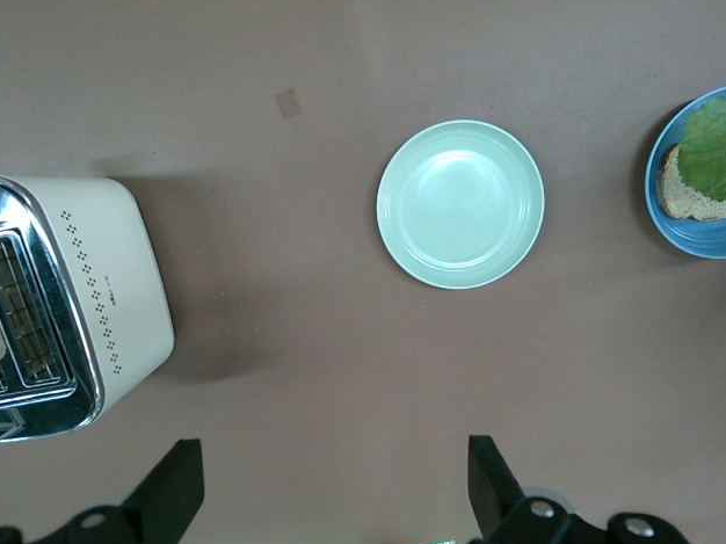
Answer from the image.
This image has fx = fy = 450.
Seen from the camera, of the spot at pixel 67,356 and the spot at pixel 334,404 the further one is the spot at pixel 334,404.
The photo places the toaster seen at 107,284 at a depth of 18 in.
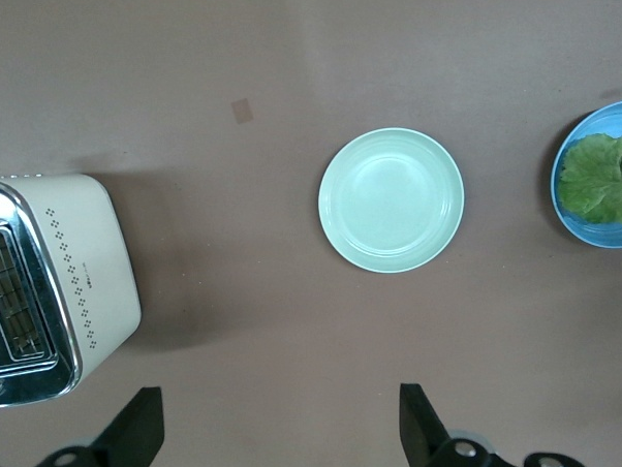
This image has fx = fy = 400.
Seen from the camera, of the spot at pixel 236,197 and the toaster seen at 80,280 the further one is the spot at pixel 236,197.
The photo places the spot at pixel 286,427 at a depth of 25 in.
